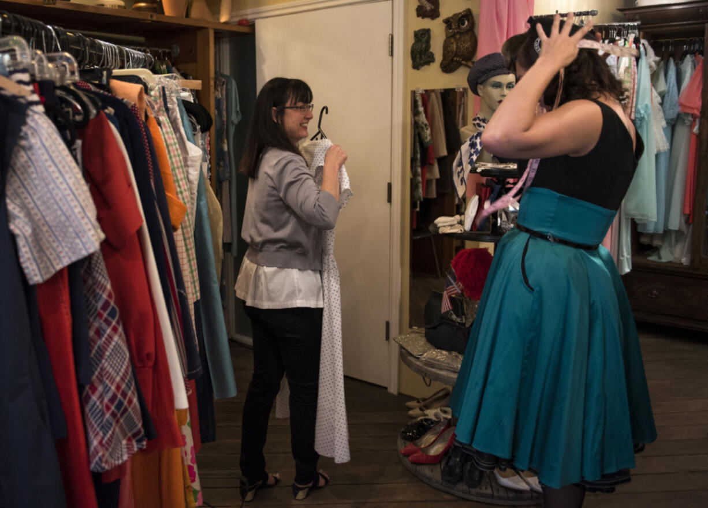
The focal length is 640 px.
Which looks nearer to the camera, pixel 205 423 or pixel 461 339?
pixel 205 423

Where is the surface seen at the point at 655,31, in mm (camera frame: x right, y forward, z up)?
(1854, 3961, 1368)

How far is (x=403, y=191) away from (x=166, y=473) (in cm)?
202

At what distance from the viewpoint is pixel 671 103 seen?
3.94m

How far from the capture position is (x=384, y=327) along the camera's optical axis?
10.8ft

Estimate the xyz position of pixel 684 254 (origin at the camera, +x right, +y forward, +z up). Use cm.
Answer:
(211, 412, -1)

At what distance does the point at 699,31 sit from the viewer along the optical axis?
3.94m

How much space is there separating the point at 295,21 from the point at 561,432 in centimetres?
262

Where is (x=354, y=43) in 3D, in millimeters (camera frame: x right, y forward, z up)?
(1, 3168, 1037)

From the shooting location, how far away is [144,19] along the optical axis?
3.12 m

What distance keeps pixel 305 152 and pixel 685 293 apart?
2.93 meters

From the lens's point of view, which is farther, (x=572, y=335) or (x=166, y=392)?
(x=572, y=335)

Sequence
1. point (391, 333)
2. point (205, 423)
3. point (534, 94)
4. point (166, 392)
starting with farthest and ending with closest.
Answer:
point (391, 333) > point (205, 423) > point (534, 94) > point (166, 392)

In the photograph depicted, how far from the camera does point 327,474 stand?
252 centimetres

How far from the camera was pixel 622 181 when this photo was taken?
61.4 inches

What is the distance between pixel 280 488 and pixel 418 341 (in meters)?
0.77

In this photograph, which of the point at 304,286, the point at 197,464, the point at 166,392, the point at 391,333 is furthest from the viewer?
the point at 391,333

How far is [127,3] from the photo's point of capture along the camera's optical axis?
12.2 ft

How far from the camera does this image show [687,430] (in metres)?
2.90

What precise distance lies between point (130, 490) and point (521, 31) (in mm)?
2165

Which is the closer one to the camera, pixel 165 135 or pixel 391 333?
pixel 165 135

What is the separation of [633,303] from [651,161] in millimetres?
1215

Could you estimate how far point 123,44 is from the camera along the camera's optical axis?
134 inches
